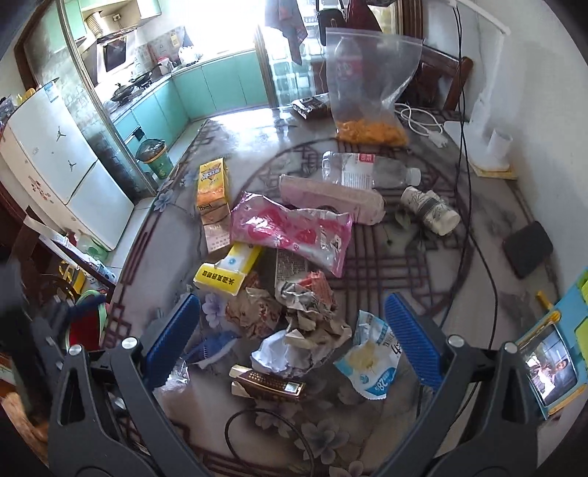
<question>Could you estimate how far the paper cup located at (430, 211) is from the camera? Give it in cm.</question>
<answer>Close to 28.9 cm.</answer>
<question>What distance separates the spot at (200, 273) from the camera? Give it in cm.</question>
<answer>I'd say 27.3 cm.</answer>
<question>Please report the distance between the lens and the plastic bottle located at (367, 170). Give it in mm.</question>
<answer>Its depth is about 339 mm.</answer>
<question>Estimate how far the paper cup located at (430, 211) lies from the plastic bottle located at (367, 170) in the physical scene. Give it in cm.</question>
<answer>Roughly 11.8 cm in a straight line.</answer>
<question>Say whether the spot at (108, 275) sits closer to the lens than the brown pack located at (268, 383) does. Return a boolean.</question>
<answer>false</answer>
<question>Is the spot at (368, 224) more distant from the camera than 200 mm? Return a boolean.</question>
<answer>true</answer>
